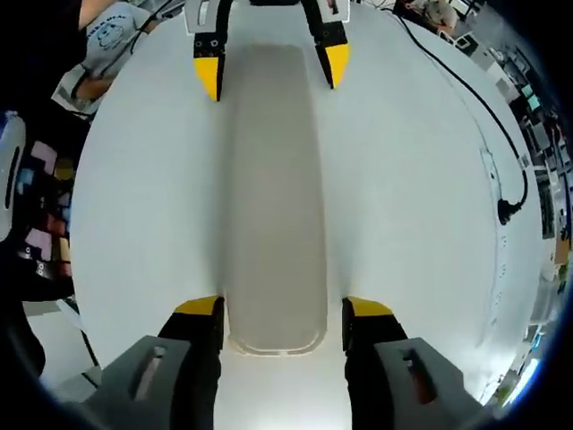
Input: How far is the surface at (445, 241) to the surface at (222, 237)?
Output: 187 millimetres
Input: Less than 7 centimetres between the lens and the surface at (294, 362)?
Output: no
